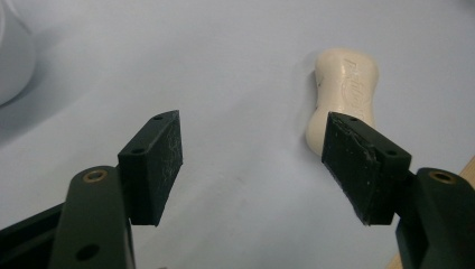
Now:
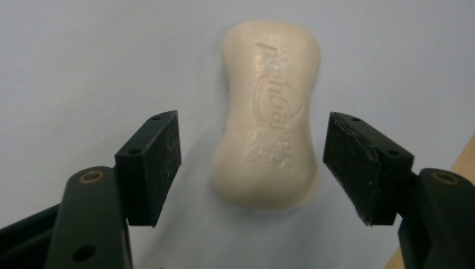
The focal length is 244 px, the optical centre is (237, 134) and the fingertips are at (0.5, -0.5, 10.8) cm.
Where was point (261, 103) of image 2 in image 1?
[346, 92]
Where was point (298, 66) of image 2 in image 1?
[368, 75]
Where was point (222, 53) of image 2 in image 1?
[316, 63]
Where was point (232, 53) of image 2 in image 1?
[326, 63]
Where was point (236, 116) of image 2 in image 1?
[329, 98]
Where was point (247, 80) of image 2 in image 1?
[337, 78]
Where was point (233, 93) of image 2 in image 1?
[326, 85]
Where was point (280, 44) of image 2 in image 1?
[358, 61]
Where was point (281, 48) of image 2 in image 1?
[359, 64]
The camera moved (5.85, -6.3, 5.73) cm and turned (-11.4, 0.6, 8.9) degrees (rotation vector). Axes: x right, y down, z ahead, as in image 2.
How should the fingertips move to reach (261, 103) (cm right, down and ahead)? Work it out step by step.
In image 1: (346, 92)
Lens distortion: small
With the camera's turn undone = (346, 92) rotated by (11.4, -0.6, -8.9) degrees = (338, 22)
Parallax in y = 22 - 103 = -81 px
Pixels from centre = 22 - 134 = -112 px
Depth = (focal length · move down - pixels from centre · move ahead) / parallax = (244 · (-6.3) - (-112) · 5.73) / (-81) = (-1537.2 - (-641.76)) / (-81) = -895.44 / (-81) = 11.1 cm
Right of the camera = (x - centre x) · depth / focal length = (261 - 237) · 11.1 / 244 = 1.1 cm
Down from the camera = (y - centre y) · depth / focal length = (103 - 134) · 11.1 / 244 = -1.4 cm
Offset = (right, down, depth) - fingertips = (1.1, -1.4, 11.1) - (0.5, -0.5, 10.8) = (0.6, -0.9, 0.3) cm
Between the fingers? maybe
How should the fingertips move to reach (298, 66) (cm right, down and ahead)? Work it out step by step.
In image 1: (368, 75)
Lens distortion: small
With the camera's turn undone = (368, 75) rotated by (11.4, -0.6, -8.9) degrees = (360, -1)
Parallax in y = -1 - 66 = -67 px
Pixels from centre = -1 - 134 = -135 px
Depth = (focal length · move down - pixels from centre · move ahead) / parallax = (244 · (-6.3) - (-135) · 5.73) / (-67) = (-1537.2 - (-773.55)) / (-67) = -763.65 / (-67) = 11.4 cm
Right of the camera = (x - centre x) · depth / focal length = (298 - 237) · 11.4 / 244 = 2.9 cm
Down from the camera = (y - centre y) · depth / focal length = (66 - 134) · 11.4 / 244 = -3.2 cm
Offset = (right, down, depth) - fingertips = (2.9, -3.2, 11.4) - (0.5, -0.5, 10.8) = (2.4, -2.7, 0.6) cm
Between the fingers? no
